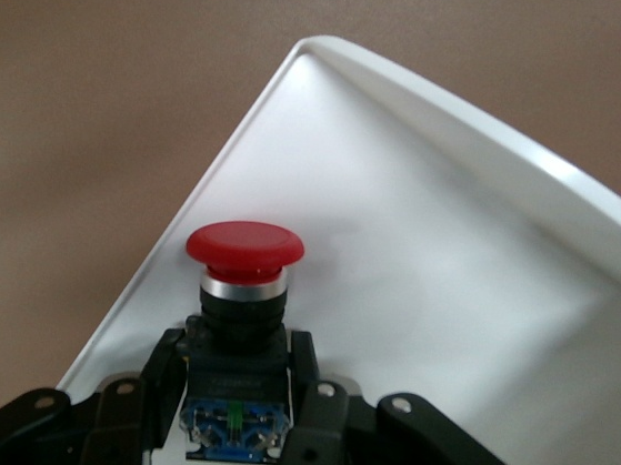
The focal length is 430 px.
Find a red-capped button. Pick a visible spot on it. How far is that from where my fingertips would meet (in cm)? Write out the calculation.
Where the fingertips would meet: pixel (239, 356), depth ≈ 16.4 cm
Red-capped button: pixel (247, 253), depth ≈ 13.6 cm
Ahead = object depth - fingertip depth = 13.6 - 16.4 = -2.8 cm
Right of the fingertips ≈ 0.4 cm
Down from the fingertips ≈ -4.3 cm
Straight-line distance = √(ahead² + right² + down²) = √((-2.8)² + 0.4² + (-4.3)²) = 5.1 cm
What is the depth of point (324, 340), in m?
0.176
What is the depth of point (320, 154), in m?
0.157
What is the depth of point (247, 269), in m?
0.135
